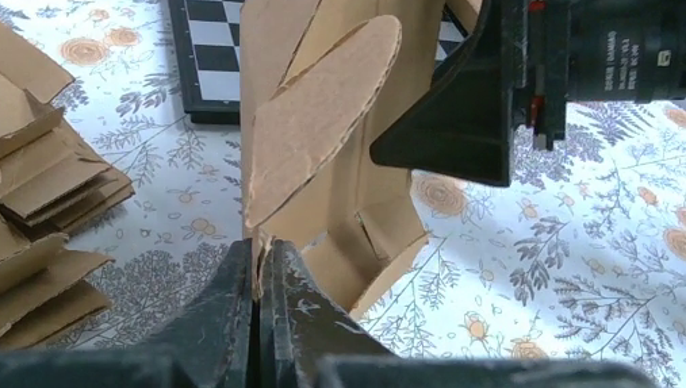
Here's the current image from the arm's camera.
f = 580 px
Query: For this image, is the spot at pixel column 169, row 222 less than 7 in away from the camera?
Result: no
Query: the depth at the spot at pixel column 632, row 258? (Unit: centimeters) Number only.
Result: 49.2
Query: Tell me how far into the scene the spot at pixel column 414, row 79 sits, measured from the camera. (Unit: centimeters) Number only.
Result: 31.7
